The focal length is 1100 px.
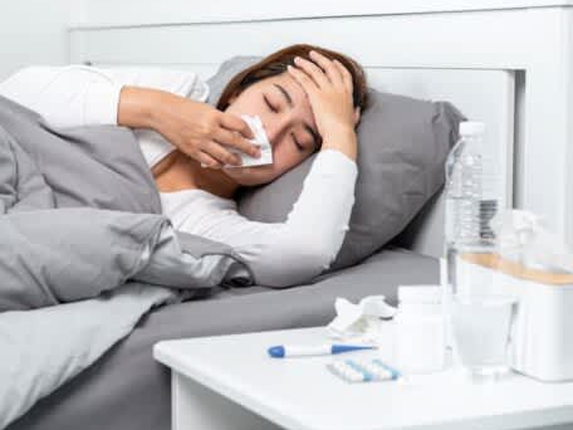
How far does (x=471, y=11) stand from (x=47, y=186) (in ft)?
2.40

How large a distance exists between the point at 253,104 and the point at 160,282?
1.55 feet

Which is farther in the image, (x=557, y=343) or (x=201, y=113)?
(x=201, y=113)

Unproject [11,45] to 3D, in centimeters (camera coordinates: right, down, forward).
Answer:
(-81, -50, 324)

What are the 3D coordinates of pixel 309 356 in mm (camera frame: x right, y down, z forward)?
(27, 163, 1265)

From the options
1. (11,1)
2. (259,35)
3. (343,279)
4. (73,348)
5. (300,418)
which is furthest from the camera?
(11,1)

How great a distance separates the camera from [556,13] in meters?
1.60

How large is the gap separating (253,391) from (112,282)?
317 millimetres

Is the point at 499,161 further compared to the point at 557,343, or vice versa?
the point at 499,161

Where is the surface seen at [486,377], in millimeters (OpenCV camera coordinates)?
(216, 176, 1187)

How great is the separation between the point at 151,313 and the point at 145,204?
310 millimetres

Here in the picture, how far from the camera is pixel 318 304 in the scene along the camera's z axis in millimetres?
1500

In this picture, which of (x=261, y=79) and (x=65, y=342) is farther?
(x=261, y=79)

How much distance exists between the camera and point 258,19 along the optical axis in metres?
2.40

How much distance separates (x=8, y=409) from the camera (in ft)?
3.97

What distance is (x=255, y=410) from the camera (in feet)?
3.65

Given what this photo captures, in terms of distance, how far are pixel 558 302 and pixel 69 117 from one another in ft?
3.24

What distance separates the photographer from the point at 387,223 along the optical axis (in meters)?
1.80

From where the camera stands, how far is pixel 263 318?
1445 mm

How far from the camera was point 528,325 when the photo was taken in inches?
46.8

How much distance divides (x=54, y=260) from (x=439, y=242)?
2.49 ft

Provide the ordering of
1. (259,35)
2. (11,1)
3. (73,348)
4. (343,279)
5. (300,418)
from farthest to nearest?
1. (11,1)
2. (259,35)
3. (343,279)
4. (73,348)
5. (300,418)

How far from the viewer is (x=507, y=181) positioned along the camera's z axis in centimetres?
172
